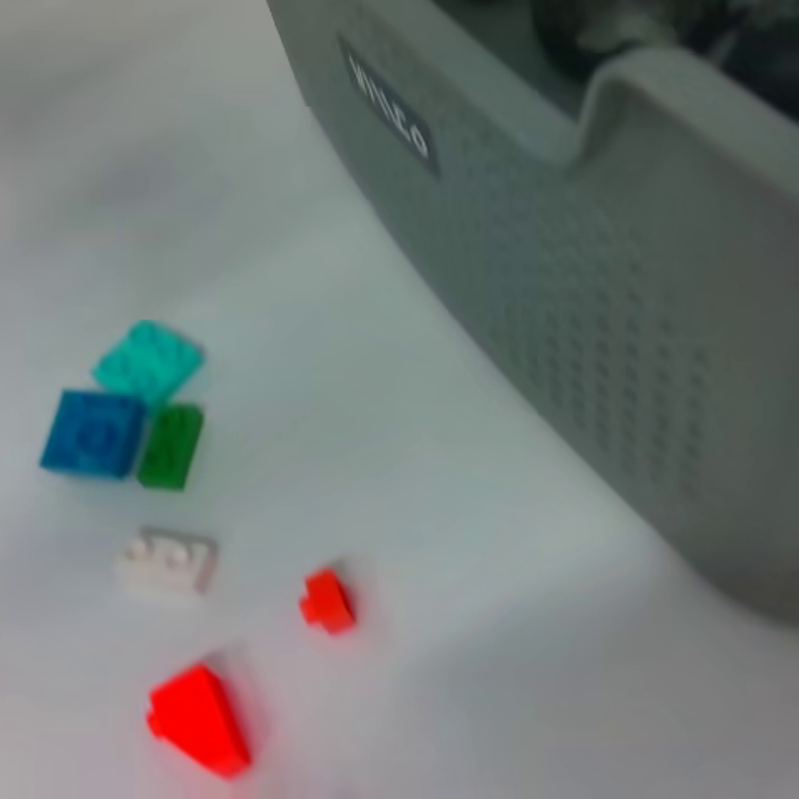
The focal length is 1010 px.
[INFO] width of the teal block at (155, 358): 3.1 centimetres
